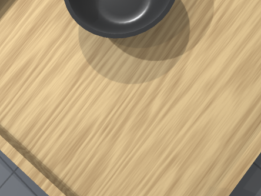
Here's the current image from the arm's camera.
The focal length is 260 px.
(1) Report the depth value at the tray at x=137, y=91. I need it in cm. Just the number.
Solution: 18
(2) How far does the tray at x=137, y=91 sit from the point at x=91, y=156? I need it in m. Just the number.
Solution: 0.05
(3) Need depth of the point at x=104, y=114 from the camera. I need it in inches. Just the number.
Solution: 7
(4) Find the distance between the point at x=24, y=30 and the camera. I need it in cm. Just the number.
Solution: 19
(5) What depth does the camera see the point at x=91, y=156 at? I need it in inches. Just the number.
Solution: 7
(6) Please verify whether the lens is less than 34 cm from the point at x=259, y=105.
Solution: yes
